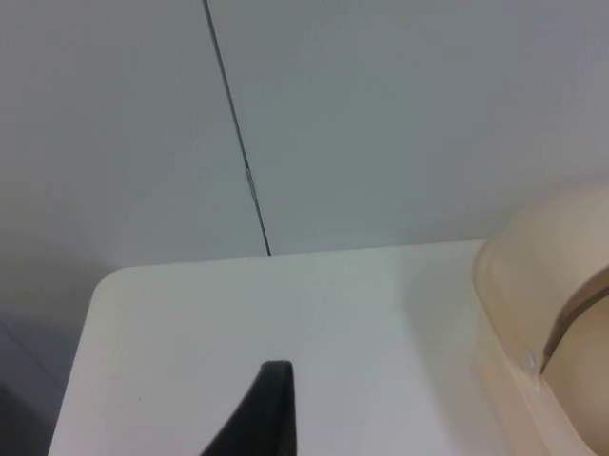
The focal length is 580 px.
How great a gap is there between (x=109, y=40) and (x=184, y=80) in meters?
0.067

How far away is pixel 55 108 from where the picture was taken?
543mm

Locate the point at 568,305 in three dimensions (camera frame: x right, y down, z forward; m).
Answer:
(0.172, 0.044, 0.389)

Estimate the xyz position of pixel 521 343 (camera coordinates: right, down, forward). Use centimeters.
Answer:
(16.1, 7.9, 44.3)

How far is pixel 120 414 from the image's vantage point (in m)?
0.596

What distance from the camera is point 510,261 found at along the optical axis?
18.54 inches

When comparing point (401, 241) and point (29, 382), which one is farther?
point (29, 382)

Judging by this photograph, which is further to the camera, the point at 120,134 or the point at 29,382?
the point at 29,382

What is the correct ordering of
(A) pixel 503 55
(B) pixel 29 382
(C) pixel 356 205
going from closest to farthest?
(A) pixel 503 55, (C) pixel 356 205, (B) pixel 29 382

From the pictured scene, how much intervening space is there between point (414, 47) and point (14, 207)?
1.489 feet

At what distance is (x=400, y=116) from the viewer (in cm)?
55.9

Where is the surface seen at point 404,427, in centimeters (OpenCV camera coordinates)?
(9.2, 18.0, 55.7)

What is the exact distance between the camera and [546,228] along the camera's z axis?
1.402ft

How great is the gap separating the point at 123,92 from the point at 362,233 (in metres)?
0.309

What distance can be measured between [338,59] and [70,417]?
44.1cm

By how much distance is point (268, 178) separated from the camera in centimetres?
61.8

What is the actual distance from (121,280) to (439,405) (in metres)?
0.403

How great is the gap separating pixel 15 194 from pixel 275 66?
32.3 cm

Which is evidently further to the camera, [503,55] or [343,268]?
[343,268]

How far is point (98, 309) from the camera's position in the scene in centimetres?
69.3

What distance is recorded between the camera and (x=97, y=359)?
644mm

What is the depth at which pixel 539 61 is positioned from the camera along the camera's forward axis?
51.7cm

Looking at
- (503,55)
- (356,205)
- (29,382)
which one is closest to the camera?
(503,55)
